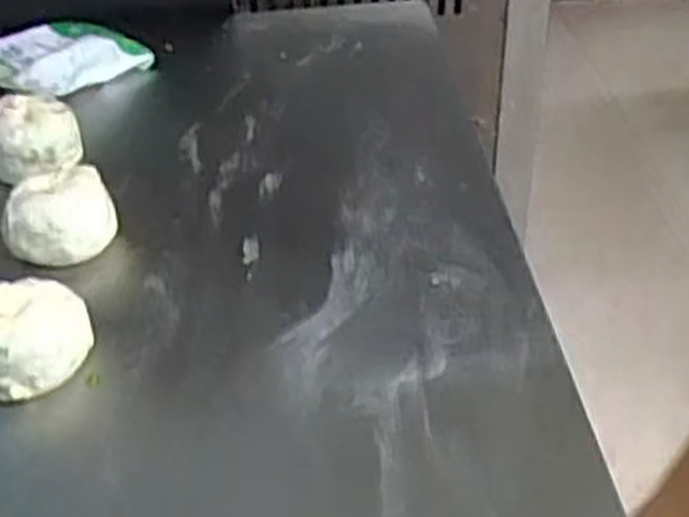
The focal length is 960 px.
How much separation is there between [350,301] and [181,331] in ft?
0.389

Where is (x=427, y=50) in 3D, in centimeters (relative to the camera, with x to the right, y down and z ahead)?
(10.0, -25.3, 116.3)

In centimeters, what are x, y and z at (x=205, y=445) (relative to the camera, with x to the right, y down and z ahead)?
(-8.5, 11.5, 59.4)

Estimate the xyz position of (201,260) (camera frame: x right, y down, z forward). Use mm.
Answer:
(-109, 2, 735)

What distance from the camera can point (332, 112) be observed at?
0.906 m

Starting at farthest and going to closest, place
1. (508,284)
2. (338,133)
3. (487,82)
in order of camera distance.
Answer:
1. (487,82)
2. (338,133)
3. (508,284)

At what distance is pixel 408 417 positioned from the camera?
0.596 meters

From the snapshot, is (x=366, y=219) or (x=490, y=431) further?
(x=366, y=219)

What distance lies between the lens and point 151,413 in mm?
619

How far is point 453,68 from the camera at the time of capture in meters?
1.216

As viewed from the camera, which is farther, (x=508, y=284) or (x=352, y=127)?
(x=352, y=127)

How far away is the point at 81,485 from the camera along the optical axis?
591 millimetres

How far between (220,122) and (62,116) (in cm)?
18.8

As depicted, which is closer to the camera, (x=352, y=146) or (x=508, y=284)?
(x=508, y=284)

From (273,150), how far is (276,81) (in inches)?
6.32

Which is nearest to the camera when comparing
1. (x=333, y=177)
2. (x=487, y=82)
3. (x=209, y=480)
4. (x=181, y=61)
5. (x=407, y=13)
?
(x=209, y=480)

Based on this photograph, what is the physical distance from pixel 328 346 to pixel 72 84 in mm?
428

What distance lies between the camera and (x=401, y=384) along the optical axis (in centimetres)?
62.1

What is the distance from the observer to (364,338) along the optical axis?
25.61 inches

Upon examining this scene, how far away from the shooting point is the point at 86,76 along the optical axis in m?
0.936

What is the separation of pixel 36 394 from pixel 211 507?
145 millimetres

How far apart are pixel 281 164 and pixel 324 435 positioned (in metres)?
0.288

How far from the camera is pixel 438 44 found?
115.3 cm
